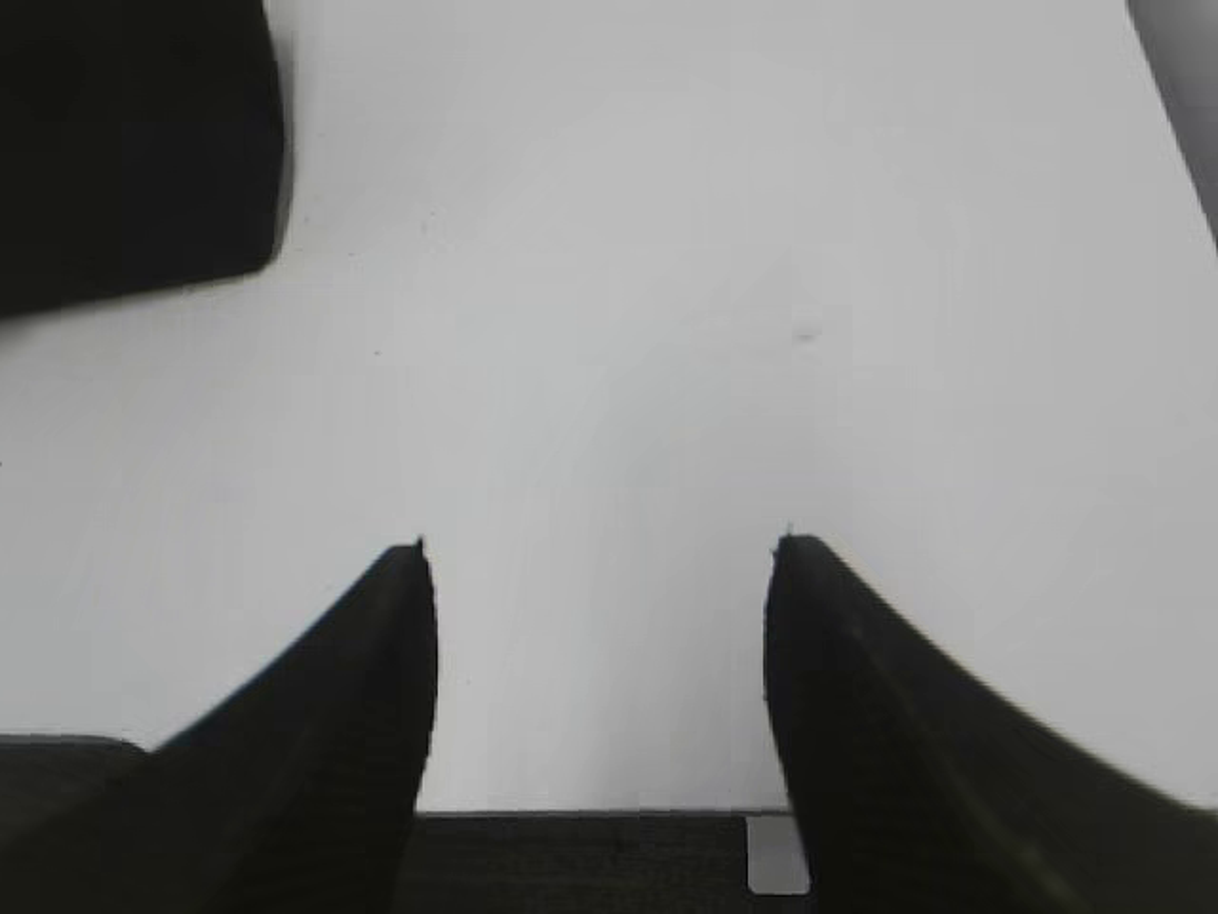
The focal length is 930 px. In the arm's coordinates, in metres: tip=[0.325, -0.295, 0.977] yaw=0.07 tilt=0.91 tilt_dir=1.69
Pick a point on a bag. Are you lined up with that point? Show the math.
Bag: pixel (134, 143)
Where the gripper would land, going straight down: (634, 790)
Error right in the image ~ -0.170 m
Error up in the image ~ 0.213 m
Image right, in the arm's axes = (cos(yaw), sin(yaw)) = (cos(0.07), sin(0.07)) = (0.998, 0.070)
Image up, in the arm's axes = (-sin(yaw), cos(yaw)) = (-0.070, 0.998)
Move = error right * image right + error up * image up = -0.170 * (0.998, 0.070) + 0.213 * (-0.070, 0.998) = (-0.185, 0.201) m
Goal = tip + move = (0.325, -0.295) + (-0.185, 0.201) = (0.140, -0.094) m
Distance to move = sqrt((-0.185)**2 + 0.201**2) = 0.273 m
Lined up (within 0.02 m)? 0.273 >= 0.02, so no
